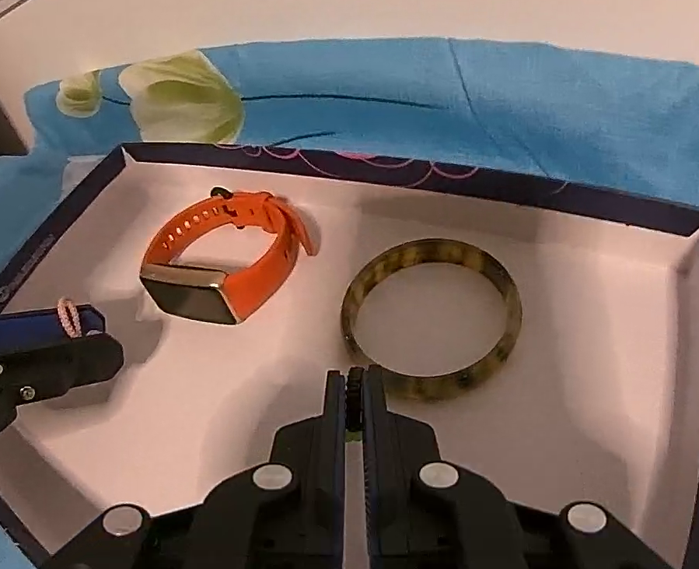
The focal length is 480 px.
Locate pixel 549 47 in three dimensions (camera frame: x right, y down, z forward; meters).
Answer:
(0.095, -0.112, 0.192)

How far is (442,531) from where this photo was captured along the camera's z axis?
0.231 feet

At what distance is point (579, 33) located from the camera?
182mm

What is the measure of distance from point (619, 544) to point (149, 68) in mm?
373

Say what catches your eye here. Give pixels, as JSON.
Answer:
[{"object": "mottled bangle", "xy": [432, 324]}]

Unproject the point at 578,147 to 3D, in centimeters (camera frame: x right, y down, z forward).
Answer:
(10.6, -6.2, 19.6)

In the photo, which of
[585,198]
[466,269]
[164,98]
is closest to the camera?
[585,198]

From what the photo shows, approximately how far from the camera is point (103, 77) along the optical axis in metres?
0.335

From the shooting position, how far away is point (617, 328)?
0.144m

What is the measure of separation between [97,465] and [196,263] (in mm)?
99

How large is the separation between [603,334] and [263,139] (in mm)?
231

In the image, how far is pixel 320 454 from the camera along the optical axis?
0.286 ft

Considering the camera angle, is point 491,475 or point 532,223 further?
point 532,223

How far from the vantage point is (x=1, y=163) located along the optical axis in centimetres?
37.8

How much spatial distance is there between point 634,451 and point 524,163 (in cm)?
14.6

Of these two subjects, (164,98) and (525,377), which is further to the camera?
(164,98)

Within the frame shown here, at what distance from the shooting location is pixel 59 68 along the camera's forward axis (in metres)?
0.376

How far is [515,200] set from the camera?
0.165m
